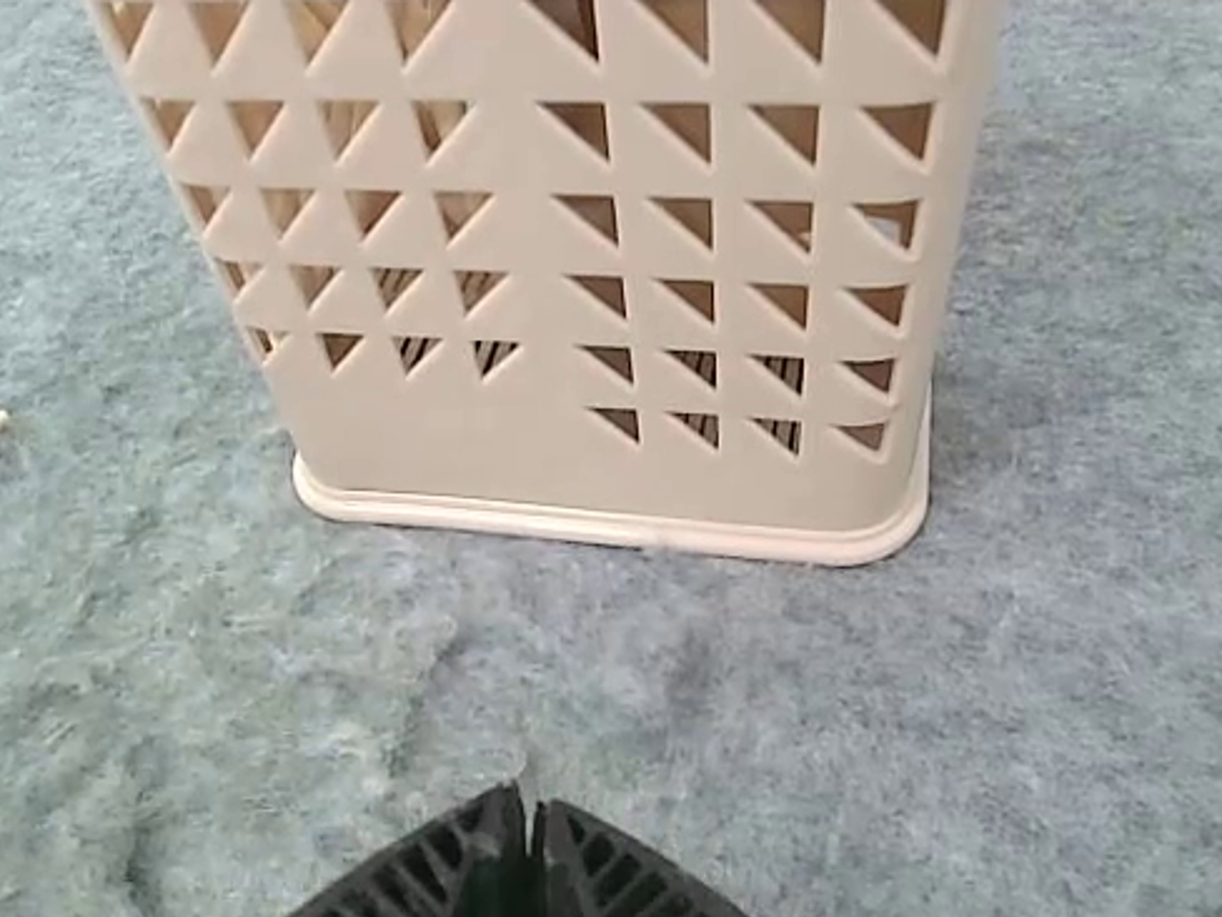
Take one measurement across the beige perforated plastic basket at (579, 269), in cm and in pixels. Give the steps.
Real size ≈ 13.0 cm
Edge pixels: (224, 281), (947, 281)
Size in pixels = 947 - 224 = 723 px
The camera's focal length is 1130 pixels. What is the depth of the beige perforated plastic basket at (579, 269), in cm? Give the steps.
Distance = focal length * real size / size in pixels = 1130 * 13.0 / 723 = 20.3 cm
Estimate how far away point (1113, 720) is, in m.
0.206
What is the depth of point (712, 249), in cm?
18.2
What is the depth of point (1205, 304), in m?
0.271
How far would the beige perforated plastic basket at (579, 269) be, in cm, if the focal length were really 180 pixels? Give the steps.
Distance = focal length * real size / size in pixels = 180 * 13.0 / 723 = 3.2 cm
